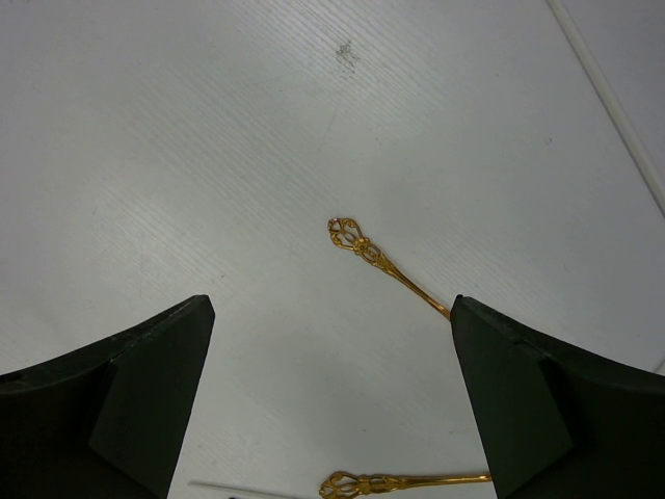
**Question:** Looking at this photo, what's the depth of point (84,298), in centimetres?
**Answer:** Around 30.7 centimetres.

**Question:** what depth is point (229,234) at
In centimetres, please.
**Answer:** About 28.8 centimetres from the camera.

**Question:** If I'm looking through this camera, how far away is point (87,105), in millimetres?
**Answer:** That's 283 millimetres.

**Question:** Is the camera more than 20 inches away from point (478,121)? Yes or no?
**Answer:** No.

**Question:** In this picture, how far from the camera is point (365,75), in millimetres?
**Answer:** Depth: 263 millimetres.

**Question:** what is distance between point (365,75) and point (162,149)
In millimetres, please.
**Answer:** They're about 147 millimetres apart.

